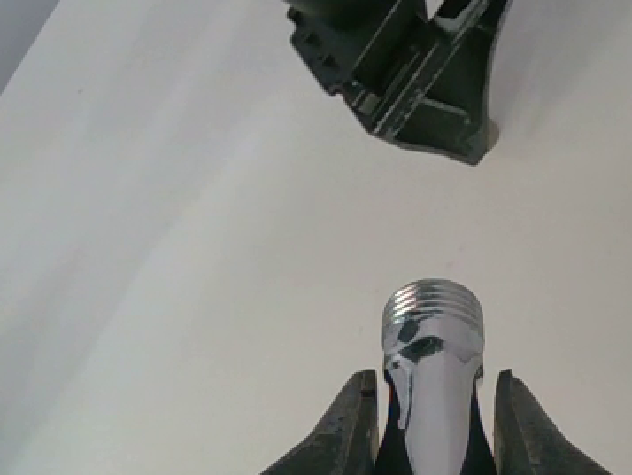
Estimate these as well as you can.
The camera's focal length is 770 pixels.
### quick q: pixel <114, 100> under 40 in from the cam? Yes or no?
yes

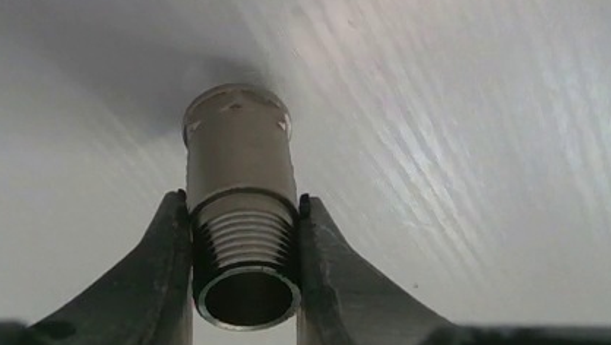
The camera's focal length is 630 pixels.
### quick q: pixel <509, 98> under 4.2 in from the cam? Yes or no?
no

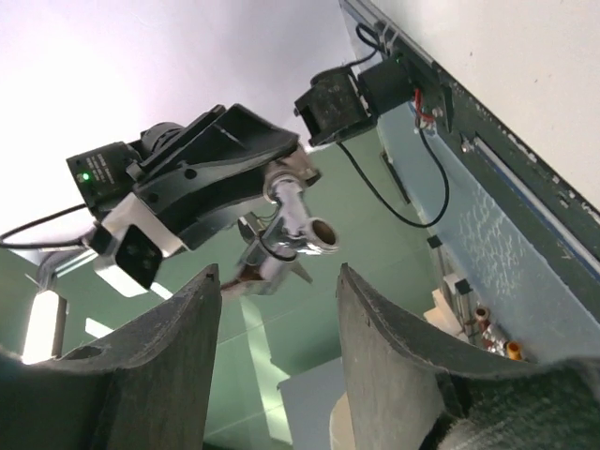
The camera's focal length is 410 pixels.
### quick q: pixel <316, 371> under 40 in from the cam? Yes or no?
no

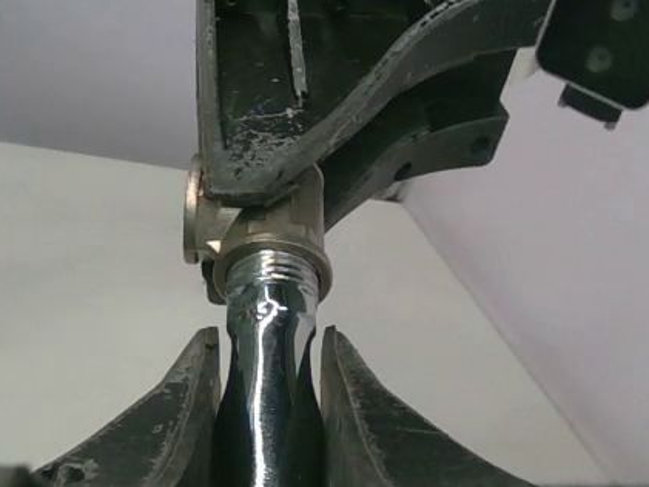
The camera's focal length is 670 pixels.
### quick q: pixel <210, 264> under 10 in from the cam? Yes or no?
yes

